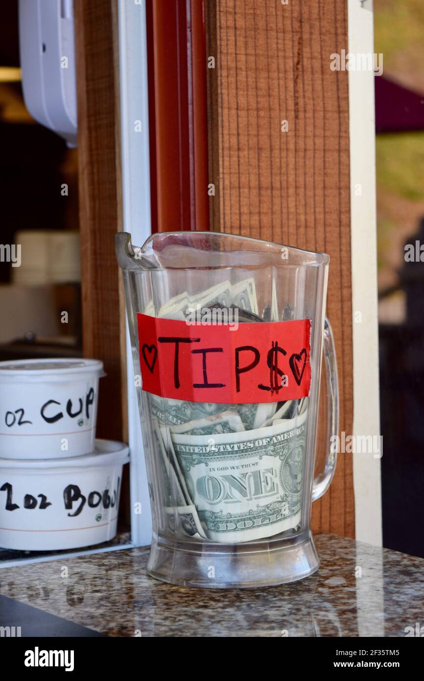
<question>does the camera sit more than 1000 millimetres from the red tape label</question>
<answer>no</answer>
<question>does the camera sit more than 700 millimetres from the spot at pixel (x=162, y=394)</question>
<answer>yes</answer>
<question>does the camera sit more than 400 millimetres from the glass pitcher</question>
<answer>yes</answer>
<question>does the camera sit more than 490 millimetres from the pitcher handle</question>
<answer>yes</answer>
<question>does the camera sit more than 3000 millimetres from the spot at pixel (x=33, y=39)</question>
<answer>no</answer>
